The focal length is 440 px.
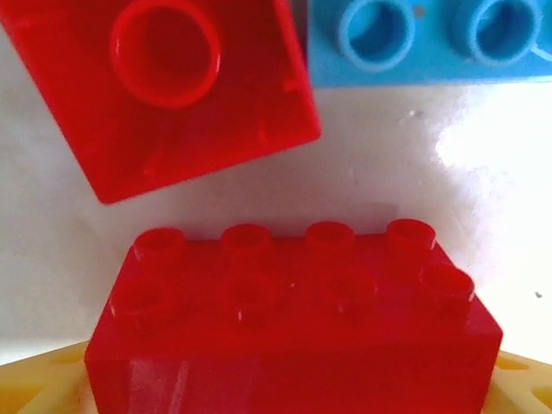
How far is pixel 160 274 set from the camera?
0.077m

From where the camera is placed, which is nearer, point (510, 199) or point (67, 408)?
point (67, 408)

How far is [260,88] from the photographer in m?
0.054

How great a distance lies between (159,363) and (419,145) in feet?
0.197

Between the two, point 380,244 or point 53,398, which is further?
point 380,244

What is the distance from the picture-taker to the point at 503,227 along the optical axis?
3.73 inches

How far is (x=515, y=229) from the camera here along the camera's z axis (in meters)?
0.095

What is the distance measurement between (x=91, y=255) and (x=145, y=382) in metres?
0.036

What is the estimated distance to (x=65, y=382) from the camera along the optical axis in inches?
2.79

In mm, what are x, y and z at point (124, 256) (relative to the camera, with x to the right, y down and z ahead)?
(-32, 10, 92)

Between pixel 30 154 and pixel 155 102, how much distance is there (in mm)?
40

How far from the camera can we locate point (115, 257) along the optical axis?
3.62 inches

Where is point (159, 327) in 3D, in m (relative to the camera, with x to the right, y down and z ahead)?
(-0.018, 0.018, 0.067)

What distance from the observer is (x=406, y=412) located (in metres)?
0.071

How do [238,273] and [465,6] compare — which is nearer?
[465,6]

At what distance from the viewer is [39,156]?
81mm

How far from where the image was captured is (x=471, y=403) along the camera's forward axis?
0.072m

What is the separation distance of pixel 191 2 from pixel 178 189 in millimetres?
42

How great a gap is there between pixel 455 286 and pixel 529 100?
4.0 cm

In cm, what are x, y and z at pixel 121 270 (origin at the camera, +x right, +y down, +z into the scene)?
(-2.7, 1.1, 7.8)

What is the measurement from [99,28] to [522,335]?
4.57 inches
